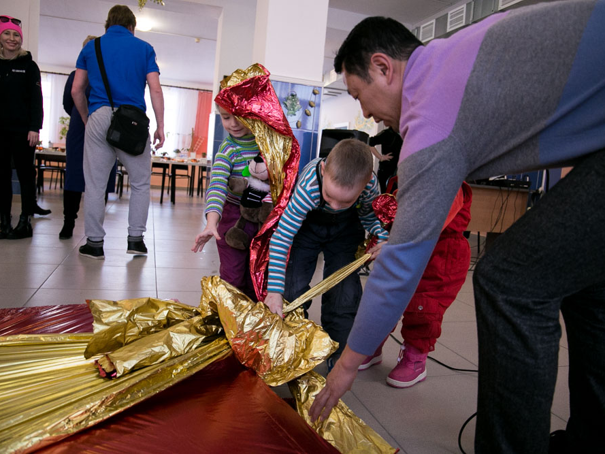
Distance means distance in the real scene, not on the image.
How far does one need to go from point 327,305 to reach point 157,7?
6.99 m

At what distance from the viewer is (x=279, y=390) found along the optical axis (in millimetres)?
1413

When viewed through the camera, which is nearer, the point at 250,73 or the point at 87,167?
the point at 250,73

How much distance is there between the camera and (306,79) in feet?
13.4

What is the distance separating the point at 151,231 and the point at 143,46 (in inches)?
72.0

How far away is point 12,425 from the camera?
90 centimetres

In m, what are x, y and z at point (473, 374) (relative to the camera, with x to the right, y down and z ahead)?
(0.60, 0.52, 1.67)

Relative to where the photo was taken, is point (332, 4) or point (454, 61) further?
point (332, 4)

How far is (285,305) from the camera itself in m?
1.45

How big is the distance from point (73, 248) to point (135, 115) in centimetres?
100

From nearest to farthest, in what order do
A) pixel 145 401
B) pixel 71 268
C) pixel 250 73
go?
pixel 145 401
pixel 250 73
pixel 71 268

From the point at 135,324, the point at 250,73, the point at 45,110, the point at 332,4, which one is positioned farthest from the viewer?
the point at 45,110

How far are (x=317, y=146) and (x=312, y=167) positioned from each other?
10.2ft

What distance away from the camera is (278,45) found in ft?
13.1

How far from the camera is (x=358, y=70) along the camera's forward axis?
0.94 m

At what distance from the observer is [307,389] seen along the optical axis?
1.20m

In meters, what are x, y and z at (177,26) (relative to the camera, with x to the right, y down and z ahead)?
(-2.17, -3.49, 8.18)

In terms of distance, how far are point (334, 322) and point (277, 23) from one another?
3134 mm

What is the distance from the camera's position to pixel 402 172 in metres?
0.77

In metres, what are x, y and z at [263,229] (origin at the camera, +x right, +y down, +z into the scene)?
(-0.13, 0.01, 1.59)

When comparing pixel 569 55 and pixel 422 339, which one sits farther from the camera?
pixel 422 339

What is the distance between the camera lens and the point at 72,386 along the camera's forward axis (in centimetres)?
105

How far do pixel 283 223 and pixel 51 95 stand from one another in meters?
13.1
